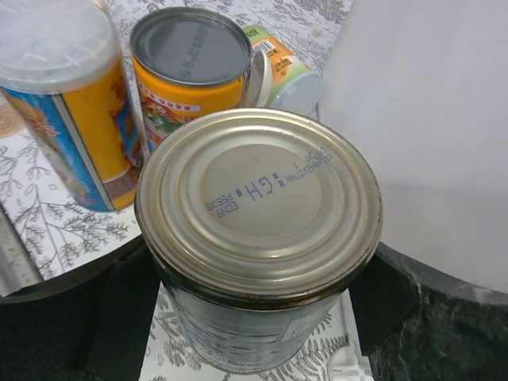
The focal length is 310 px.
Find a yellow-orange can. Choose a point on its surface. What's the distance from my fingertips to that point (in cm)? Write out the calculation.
Where the fingertips would meet: pixel (255, 233), depth: about 14.9 cm
Yellow-orange can: pixel (191, 53), depth: about 16.5 cm
Ahead = object depth - fingertip depth = 16.5 - 14.9 = 1.6 cm
Right of the fingertips: about -3.4 cm
Down from the fingertips: about -9.4 cm
Distance = sqrt(ahead^2 + right^2 + down^2) = sqrt(1.6^2 + (-3.4)^2 + (-9.4)^2) = 10.1 cm
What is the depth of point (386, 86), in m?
0.217
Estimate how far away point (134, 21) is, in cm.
38.3
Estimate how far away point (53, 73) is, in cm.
14.2
